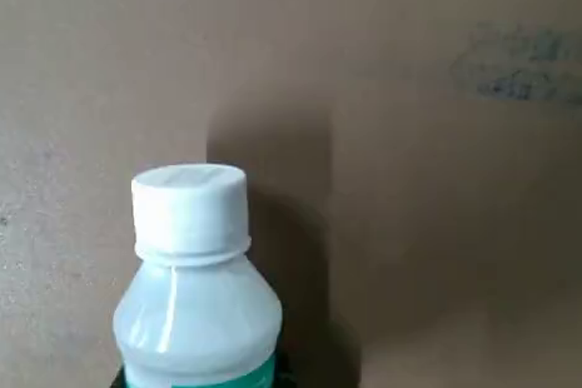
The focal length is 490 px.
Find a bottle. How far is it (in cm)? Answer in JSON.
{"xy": [199, 313], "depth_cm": 11.3}
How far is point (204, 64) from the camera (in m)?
0.137
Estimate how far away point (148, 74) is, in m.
0.140
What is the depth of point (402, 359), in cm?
15.5
